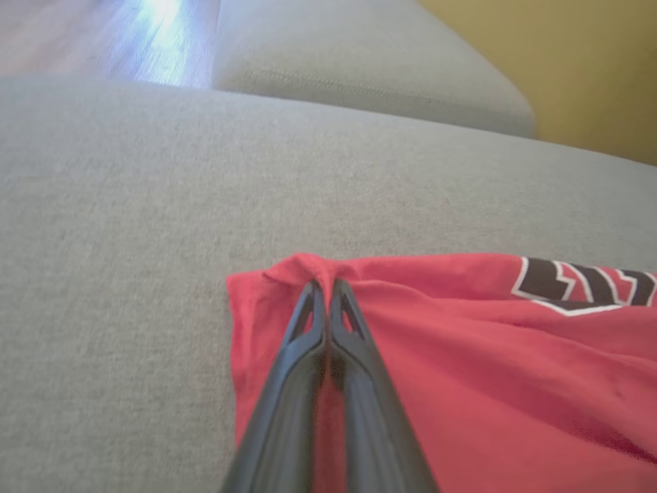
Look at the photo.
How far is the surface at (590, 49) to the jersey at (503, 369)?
Approximately 0.696m
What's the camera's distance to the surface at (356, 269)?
Approximately 0.158m
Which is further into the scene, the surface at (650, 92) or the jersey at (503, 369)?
The surface at (650, 92)
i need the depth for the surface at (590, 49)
Approximately 0.568m
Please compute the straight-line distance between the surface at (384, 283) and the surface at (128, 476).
Approximately 0.118m
